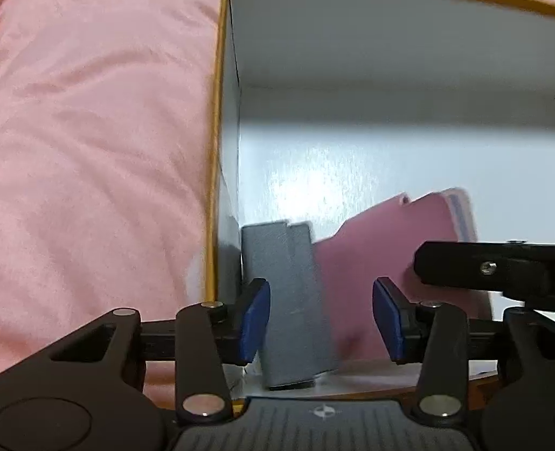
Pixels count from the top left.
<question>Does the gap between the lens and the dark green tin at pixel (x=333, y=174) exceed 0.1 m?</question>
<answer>not in the image</answer>
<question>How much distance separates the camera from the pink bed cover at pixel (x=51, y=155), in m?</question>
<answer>0.157 m</answer>
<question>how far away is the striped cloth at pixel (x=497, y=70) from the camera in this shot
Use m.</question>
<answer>no striped cloth visible</answer>
